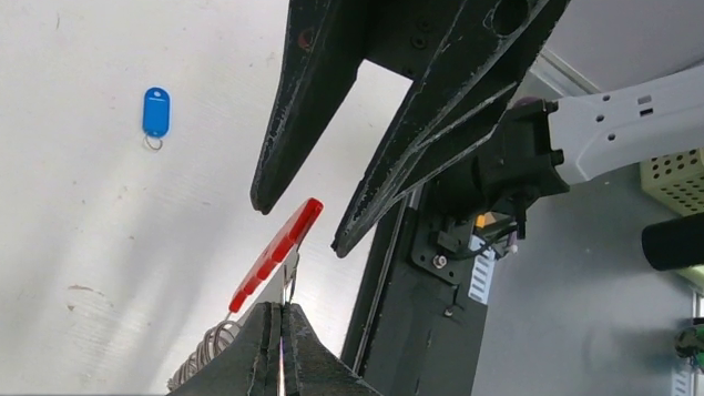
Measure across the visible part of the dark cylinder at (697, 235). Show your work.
Actual size ≈ 6.4 cm
Edge pixels: (694, 216), (703, 263)
Size in the image = √((703 − 694)² + (263 − 216)²) = 48 px
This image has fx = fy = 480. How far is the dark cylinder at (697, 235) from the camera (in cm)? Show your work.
Distance from the camera = focal length × actual size ÷ size in the image = 480 × 6.4 ÷ 48 = 64.0 cm
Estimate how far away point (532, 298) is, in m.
0.568
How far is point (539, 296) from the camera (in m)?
0.574
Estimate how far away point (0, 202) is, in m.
0.363
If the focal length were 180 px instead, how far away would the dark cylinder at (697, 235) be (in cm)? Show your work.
Distance from the camera = focal length × actual size ÷ size in the image = 180 × 6.4 ÷ 48 = 24.0 cm
